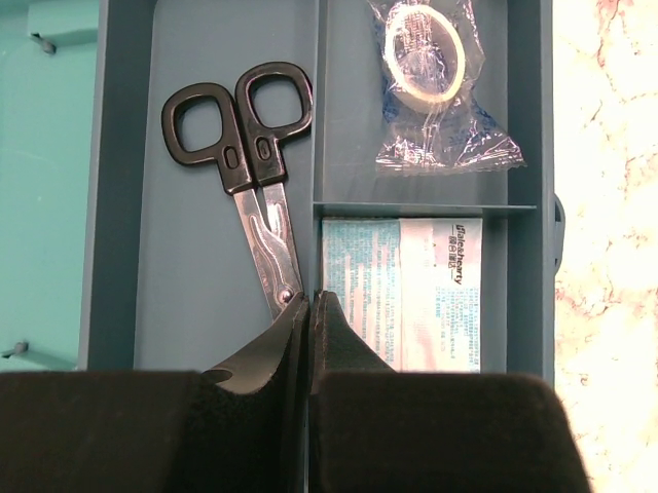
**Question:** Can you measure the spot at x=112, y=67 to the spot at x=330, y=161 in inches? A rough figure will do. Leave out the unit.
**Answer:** 3

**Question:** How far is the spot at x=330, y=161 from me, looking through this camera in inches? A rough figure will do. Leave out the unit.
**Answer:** 7

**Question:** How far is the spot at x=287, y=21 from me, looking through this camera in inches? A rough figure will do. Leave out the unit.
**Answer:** 7

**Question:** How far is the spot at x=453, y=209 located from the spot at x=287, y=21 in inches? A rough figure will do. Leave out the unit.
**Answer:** 4

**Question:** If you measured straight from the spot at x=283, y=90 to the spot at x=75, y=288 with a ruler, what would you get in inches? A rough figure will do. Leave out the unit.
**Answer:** 6

